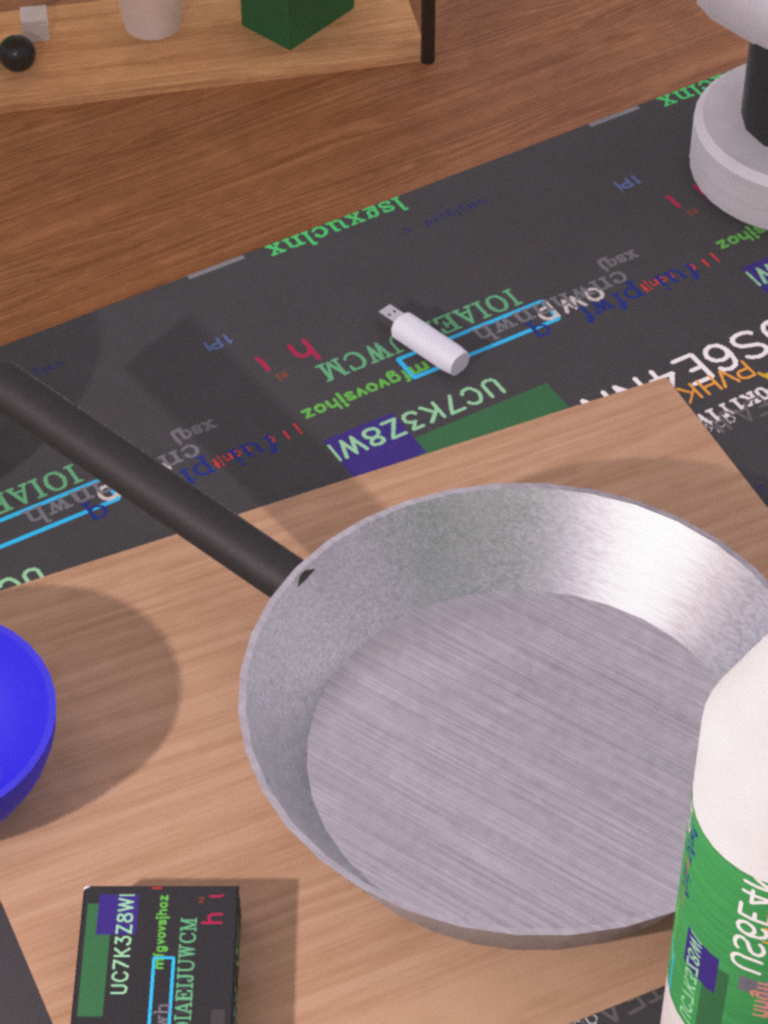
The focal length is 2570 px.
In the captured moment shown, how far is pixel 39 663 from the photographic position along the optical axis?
1060 millimetres

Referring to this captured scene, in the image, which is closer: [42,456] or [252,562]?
[252,562]

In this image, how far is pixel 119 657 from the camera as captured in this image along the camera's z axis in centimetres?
112.5

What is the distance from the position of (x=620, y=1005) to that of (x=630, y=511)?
0.756 ft

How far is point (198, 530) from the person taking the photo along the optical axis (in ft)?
3.645

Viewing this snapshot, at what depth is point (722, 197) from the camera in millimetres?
1327

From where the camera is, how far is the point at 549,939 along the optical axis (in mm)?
983

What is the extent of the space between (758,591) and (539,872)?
0.517 ft

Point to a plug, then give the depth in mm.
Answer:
(425, 340), 1250 mm

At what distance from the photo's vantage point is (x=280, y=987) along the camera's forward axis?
3.301 ft

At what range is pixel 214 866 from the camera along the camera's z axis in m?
1.047

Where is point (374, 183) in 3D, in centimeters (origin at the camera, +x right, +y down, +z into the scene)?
(-1.0, -33.4, 262.0)

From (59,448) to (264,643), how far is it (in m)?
0.137

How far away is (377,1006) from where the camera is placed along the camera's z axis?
1.000m

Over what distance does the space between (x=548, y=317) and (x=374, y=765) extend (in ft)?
0.981

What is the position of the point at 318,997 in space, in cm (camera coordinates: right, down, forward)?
(-2.6, 18.9, 100.3)

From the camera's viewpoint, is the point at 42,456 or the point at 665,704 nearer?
the point at 665,704

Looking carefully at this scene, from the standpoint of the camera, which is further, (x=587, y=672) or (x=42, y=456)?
(x=42, y=456)
